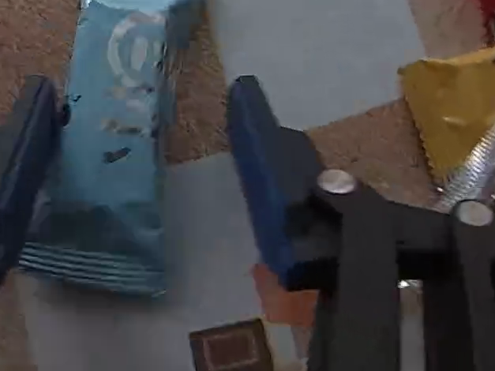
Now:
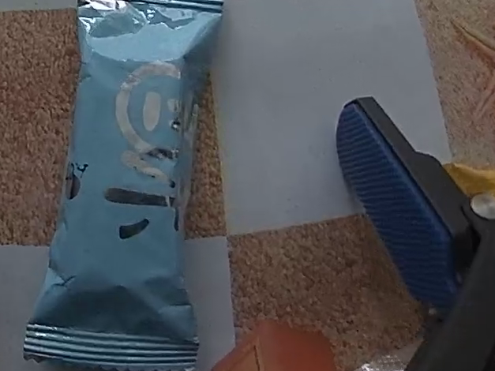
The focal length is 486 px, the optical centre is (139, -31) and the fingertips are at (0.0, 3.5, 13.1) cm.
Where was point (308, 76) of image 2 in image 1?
[289, 4]
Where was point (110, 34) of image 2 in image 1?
out of view
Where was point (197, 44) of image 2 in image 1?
out of view
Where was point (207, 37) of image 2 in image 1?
out of view
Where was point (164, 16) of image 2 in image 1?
out of view
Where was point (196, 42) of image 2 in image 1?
out of view
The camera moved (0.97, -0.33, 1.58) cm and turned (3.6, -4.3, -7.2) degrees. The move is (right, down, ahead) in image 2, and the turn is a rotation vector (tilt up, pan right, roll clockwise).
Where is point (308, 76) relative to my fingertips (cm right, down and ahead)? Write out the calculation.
Match in image 1: (289, 4)
Lens distortion: too large to triangulate
Estimated depth: about 11.7 cm
Right of the camera: about 4.3 cm
Down from the camera: about 2.8 cm
From the fingertips = (right, down, depth) - fingertips = (4.3, 2.8, 11.7) - (0.0, 3.5, 13.1) = (4.3, -0.7, -1.4) cm
Would closing now pinch that exact spot? maybe
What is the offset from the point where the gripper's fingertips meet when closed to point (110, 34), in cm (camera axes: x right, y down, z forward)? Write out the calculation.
Match in image 1: out of view, so can't triangulate
Estimated depth: about 11.2 cm
Right of the camera = (x - centre x) * depth / focal length = (110 - 139) * 11.2 / 486 = -0.7 cm
Down from the camera = (y - centre y) * depth / focal length = (34 - (-31)) * 11.2 / 486 = 1.5 cm
From the fingertips = (right, down, depth) - fingertips = (-0.7, 1.5, 11.2) - (0.0, 3.5, 13.1) = (-0.7, -2.0, -1.9) cm
Would closing now pinch that exact spot? no
